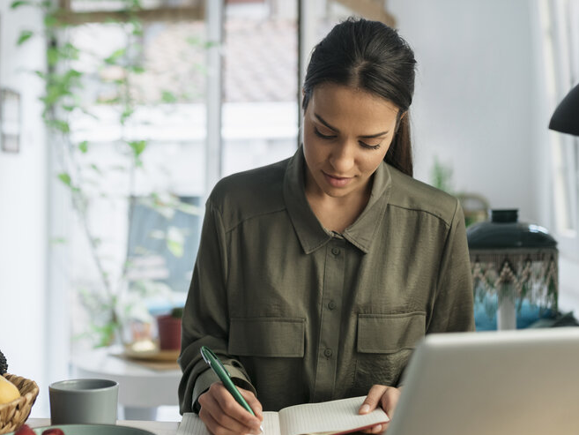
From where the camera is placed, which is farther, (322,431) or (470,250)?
(470,250)

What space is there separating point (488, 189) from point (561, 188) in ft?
1.85

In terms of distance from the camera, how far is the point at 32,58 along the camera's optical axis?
4.97 meters

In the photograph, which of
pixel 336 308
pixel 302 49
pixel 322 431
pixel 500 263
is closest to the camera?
pixel 322 431

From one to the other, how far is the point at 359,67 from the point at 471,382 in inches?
30.0

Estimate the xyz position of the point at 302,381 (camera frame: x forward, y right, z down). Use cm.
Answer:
(153, 2, 28)

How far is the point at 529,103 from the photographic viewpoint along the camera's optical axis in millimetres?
4896

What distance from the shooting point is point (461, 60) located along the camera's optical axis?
493 cm

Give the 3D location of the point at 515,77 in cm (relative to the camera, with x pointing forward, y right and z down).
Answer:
(491, 127, -79)

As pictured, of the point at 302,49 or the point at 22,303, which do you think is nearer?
the point at 302,49

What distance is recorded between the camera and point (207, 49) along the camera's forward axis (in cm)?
511

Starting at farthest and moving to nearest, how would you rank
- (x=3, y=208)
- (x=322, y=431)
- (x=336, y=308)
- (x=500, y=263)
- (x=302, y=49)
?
(x=3, y=208) → (x=302, y=49) → (x=500, y=263) → (x=336, y=308) → (x=322, y=431)

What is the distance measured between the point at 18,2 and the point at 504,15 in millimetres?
2629

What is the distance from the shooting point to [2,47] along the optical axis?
458cm

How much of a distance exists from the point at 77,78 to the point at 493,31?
2329 millimetres

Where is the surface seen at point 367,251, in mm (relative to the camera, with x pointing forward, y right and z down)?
(1511, 134, 57)

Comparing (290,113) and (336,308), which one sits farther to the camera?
(290,113)

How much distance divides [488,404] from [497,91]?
171 inches

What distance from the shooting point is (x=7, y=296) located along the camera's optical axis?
4652 millimetres

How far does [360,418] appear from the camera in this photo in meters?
1.22

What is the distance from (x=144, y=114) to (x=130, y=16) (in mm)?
574

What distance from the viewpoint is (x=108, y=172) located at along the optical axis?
5052 millimetres

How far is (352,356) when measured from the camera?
59.5 inches
